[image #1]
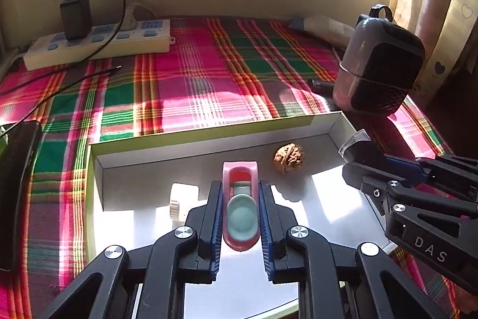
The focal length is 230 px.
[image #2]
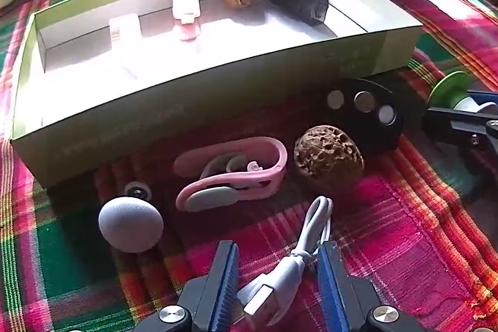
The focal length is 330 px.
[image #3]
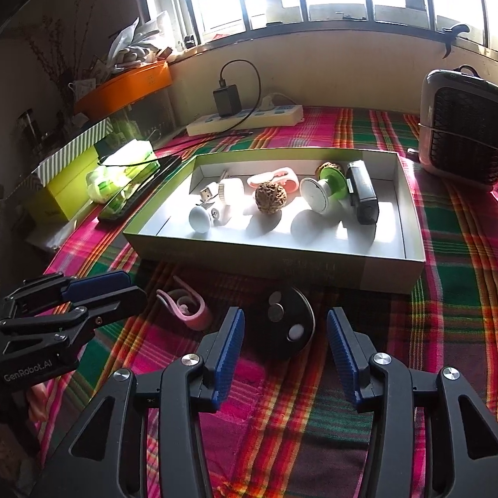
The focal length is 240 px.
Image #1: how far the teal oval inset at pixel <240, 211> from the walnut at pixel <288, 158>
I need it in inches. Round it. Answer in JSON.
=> {"estimate_in": 4}
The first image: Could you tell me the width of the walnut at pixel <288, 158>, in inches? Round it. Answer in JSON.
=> {"estimate_in": 1}
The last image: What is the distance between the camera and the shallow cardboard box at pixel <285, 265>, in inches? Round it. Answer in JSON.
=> {"estimate_in": 6}
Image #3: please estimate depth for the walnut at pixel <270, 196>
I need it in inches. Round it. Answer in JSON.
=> {"estimate_in": 8}
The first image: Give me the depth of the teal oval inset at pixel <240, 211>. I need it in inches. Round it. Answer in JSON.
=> {"estimate_in": 4}
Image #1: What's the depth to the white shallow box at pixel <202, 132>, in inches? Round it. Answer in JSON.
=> {"estimate_in": 7}
